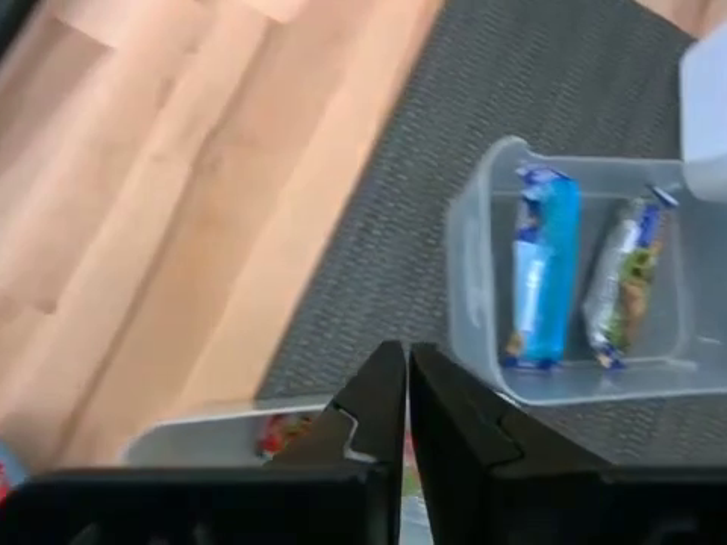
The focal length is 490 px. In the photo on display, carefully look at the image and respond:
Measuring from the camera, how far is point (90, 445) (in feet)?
0.911

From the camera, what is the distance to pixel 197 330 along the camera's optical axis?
0.294 meters

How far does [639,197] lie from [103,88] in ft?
1.163

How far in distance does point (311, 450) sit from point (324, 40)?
316 millimetres

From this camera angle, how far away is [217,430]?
11.25 inches

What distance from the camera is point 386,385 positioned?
3.19 inches

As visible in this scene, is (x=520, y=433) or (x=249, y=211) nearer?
(x=520, y=433)

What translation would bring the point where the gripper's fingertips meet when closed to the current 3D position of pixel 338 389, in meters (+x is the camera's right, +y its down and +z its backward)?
(-0.025, 0.053, -0.196)

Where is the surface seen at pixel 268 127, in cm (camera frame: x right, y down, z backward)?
(-6.0, -9.2, -31.2)

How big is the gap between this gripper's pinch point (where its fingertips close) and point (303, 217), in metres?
0.214

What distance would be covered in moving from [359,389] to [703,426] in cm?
36.8

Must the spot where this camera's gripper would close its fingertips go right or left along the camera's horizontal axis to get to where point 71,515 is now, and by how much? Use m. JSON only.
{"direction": "left", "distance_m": 0.031}

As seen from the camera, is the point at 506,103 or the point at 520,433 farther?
the point at 506,103

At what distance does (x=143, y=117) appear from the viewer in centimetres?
29.8

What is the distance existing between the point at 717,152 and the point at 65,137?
0.418 metres

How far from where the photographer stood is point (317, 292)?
0.309m

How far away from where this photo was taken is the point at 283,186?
1.018 feet

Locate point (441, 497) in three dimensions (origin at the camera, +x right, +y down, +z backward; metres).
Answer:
(0.012, 0.036, -0.077)

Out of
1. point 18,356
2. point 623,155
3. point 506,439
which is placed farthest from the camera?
point 623,155

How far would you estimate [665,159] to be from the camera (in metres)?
0.362

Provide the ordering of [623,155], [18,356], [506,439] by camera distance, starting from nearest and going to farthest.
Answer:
1. [506,439]
2. [18,356]
3. [623,155]

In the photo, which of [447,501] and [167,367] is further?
[167,367]

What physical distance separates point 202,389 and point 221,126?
16.2 centimetres

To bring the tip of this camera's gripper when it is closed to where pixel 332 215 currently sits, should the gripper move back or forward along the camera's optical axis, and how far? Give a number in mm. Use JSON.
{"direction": "forward", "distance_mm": 205}

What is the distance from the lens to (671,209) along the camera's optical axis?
0.355 metres

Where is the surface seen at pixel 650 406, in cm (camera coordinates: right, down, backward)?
(19.9, 9.3, -33.8)

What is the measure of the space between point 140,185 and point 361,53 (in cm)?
16.5
